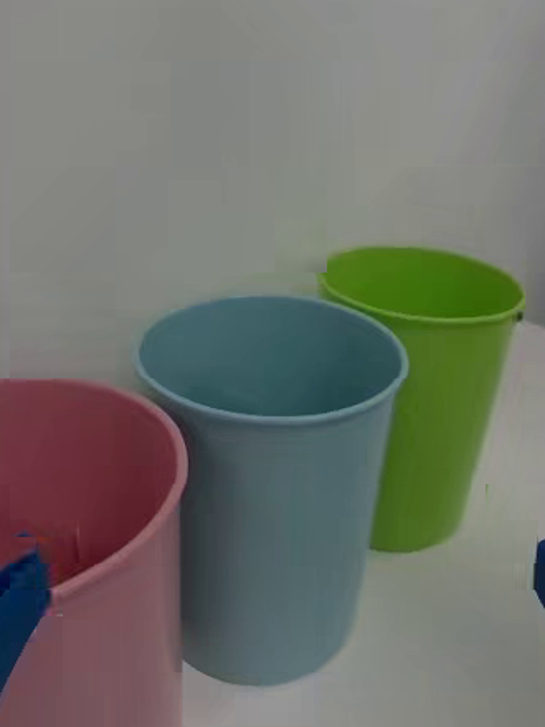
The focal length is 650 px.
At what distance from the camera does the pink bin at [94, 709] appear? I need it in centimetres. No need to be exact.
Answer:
Around 27 centimetres.
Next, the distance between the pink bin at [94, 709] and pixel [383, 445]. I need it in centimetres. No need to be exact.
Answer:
Roughly 21 centimetres.
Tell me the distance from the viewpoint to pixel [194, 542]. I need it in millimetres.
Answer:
Around 383 millimetres.
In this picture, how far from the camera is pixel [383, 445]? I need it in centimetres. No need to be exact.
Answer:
It's 39 centimetres away.
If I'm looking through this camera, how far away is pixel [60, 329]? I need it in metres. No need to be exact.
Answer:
About 0.45 metres from the camera.
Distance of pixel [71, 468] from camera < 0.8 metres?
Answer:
Yes
